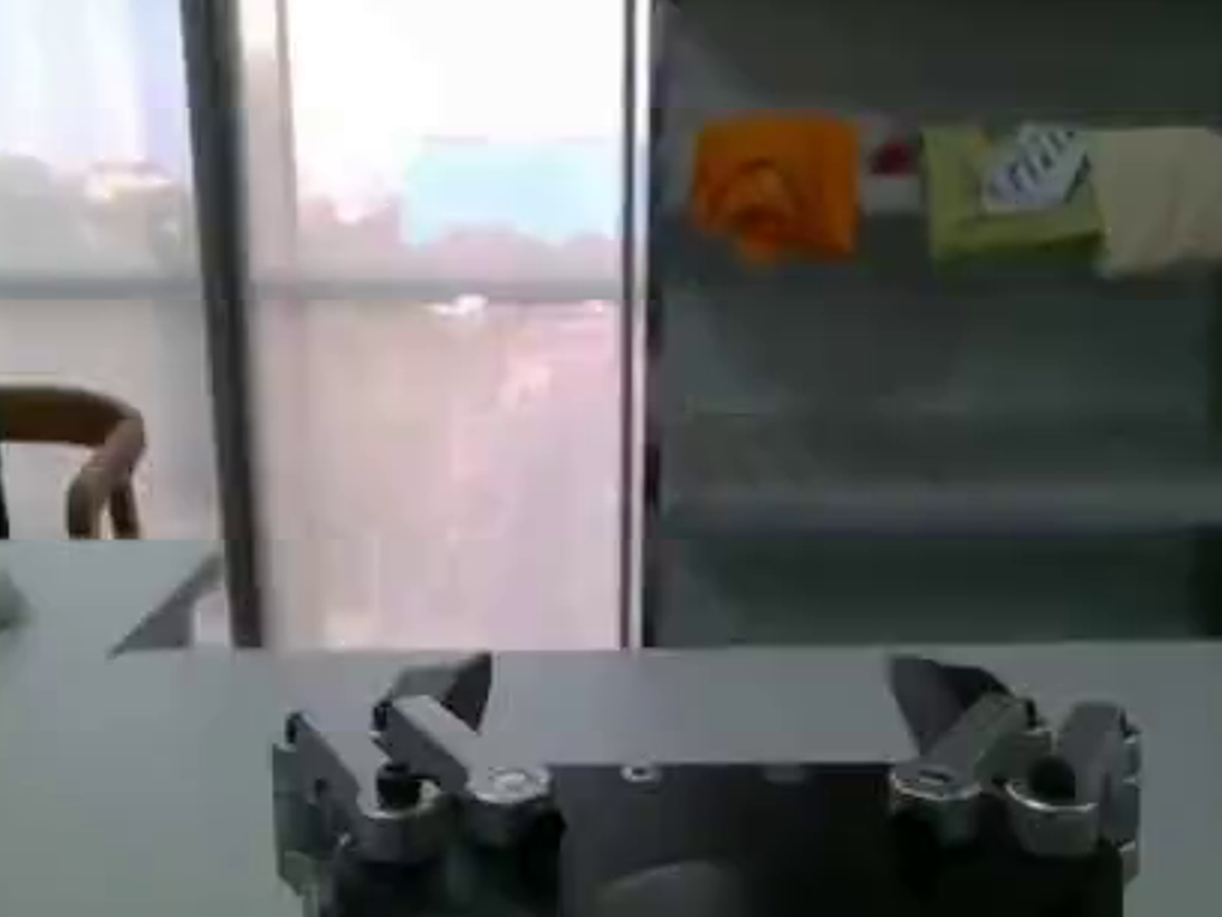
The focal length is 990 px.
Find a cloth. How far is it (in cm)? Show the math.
Pixel: (774, 166)
Endpoints: (693, 190), (858, 190)
Span in the image = 858 - 693 = 165 px
Physical span ~ 17.9 cm
Distance from the camera = focal length * physical span / span in the image = 990 * 17.9 / 165 = 107.4 cm
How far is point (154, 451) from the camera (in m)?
1.758
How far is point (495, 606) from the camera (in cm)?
179.5
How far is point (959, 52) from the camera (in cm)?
143.5
